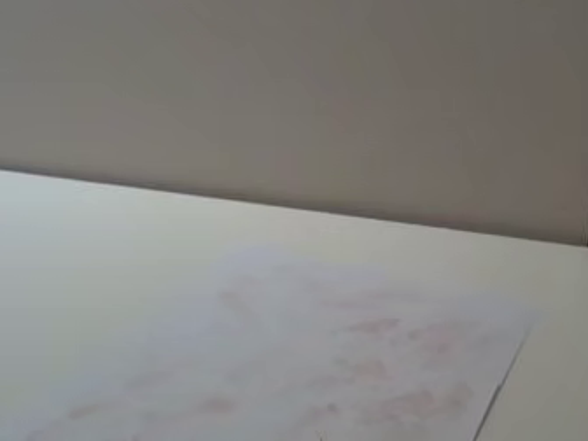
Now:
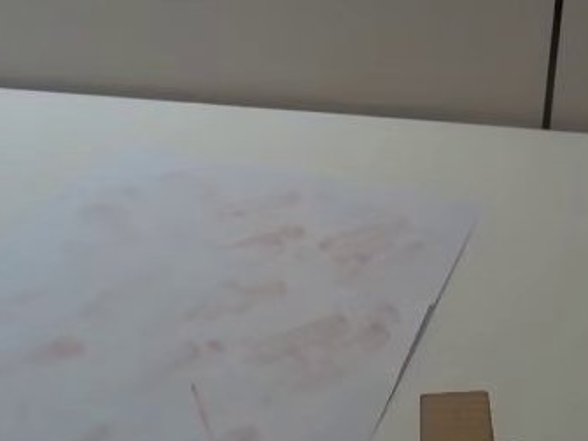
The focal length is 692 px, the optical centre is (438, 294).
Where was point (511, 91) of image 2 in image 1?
[562, 211]
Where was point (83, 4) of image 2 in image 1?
[223, 130]
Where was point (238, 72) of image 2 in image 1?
[340, 188]
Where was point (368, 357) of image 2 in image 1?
[449, 424]
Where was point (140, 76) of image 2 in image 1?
[259, 186]
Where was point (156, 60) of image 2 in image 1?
[274, 175]
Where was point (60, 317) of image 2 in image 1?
[212, 379]
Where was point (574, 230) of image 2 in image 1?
out of view
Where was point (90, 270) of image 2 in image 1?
[231, 343]
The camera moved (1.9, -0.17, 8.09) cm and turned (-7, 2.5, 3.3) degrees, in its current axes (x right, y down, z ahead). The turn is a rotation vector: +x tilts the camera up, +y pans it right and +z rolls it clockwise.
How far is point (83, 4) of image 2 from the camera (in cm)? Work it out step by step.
Match in image 1: (223, 130)
Lens distortion: small
Without the rotation = (223, 130) rotated by (7, -2.5, -3.3) degrees = (169, 49)
Shift in x = 169 - 83 = 86 px
Pixels from centre = 169 - 438 = -269 px
Depth = (focal length * move right - pixels from centre * move ahead) / shift = (692 * 1.9 - (-269) * 8.09) / 86 = (1314.8 - (-2176.21)) / 86 = 3491.01 / 86 = 40.6 cm
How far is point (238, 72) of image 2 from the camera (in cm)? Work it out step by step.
Match in image 1: (340, 188)
Lens distortion: small
Without the rotation = (340, 188) rotated by (7, -2.5, -3.3) degrees = (297, 105)
Shift in x = 297 - 238 = 59 px
Pixels from centre = 297 - 438 = -141 px
Depth = (focal length * move right - pixels from centre * move ahead) / shift = (692 * 1.9 - (-141) * 8.09) / 59 = (1314.8 - (-1140.69)) / 59 = 2455.49 / 59 = 41.6 cm
